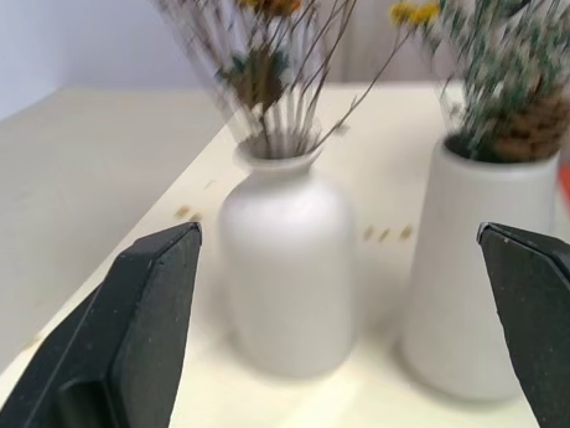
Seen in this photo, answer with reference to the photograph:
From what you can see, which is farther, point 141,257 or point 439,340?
point 439,340

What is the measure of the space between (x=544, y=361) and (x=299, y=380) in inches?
9.12

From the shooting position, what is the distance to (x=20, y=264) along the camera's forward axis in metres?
0.427

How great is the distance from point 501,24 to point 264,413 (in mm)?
231

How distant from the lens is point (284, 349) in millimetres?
281

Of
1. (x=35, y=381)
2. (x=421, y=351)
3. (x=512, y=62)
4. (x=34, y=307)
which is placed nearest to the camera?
(x=35, y=381)

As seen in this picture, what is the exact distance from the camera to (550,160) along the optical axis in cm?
21.5

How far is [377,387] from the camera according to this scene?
0.288 meters

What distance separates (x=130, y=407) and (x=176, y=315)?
0.079 feet

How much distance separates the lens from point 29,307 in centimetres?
37.7

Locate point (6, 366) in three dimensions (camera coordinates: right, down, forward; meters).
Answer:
(-0.186, 0.102, 0.327)

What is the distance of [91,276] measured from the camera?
0.402 meters

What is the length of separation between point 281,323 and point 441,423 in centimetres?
10.2

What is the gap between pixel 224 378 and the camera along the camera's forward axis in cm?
30.2

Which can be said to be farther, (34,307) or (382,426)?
(34,307)

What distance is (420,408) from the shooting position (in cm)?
27.3

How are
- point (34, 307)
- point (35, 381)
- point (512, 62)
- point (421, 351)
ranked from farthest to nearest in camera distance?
1. point (34, 307)
2. point (421, 351)
3. point (512, 62)
4. point (35, 381)

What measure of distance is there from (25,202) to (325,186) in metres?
0.392

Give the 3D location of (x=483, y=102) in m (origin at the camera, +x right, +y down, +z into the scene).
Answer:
(0.084, -0.047, 0.203)

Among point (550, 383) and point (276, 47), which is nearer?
point (550, 383)

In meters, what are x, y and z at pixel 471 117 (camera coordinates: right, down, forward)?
(0.082, -0.043, 0.213)

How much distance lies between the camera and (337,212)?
26.7cm

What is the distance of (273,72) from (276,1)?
0.034m
